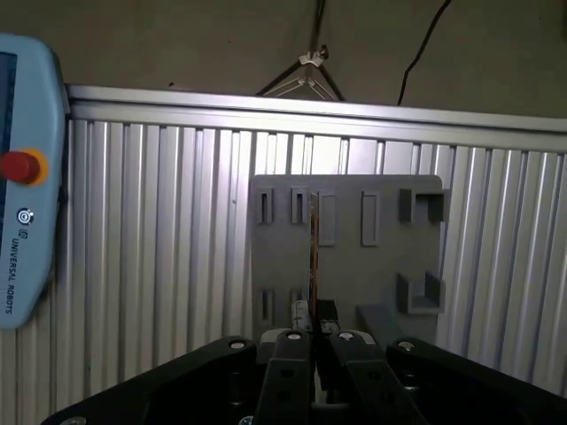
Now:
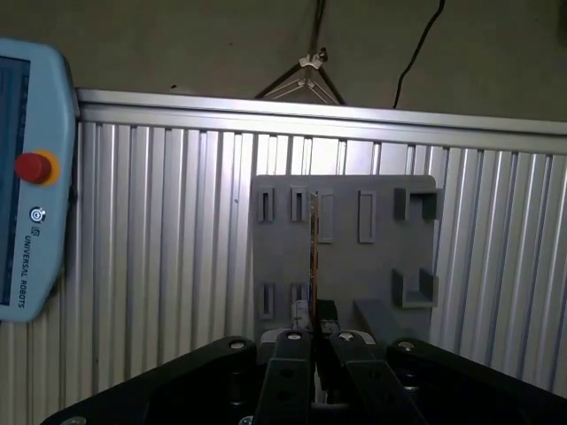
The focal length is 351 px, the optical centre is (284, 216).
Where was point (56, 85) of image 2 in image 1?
[44, 80]
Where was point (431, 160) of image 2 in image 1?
[437, 159]
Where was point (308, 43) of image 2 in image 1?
[309, 41]
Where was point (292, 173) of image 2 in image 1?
[292, 172]
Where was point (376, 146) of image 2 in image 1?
[380, 145]
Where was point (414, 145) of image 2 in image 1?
[419, 144]
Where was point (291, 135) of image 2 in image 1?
[291, 133]
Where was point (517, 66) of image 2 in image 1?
[521, 65]
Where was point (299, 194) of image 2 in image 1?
[299, 195]
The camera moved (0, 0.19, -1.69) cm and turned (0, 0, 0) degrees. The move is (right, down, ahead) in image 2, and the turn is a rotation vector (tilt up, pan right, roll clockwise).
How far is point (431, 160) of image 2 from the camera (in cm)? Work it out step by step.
Match in image 1: (437, 159)
Lens distortion: small
Without the rotation = (437, 159) rotated by (0, 0, 0) degrees = (437, 159)
Disparity in x = 437 − 431 = 6 px, too small to triangulate
Depth ≈ 39.8 cm
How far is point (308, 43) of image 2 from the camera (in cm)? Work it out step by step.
Match in image 1: (309, 41)
Lens distortion: small
Without the rotation = (309, 41) rotated by (0, 0, 0) degrees = (309, 41)
Disparity in y = 41 − 43 = -2 px, too small to triangulate
Depth ≈ 110.1 cm
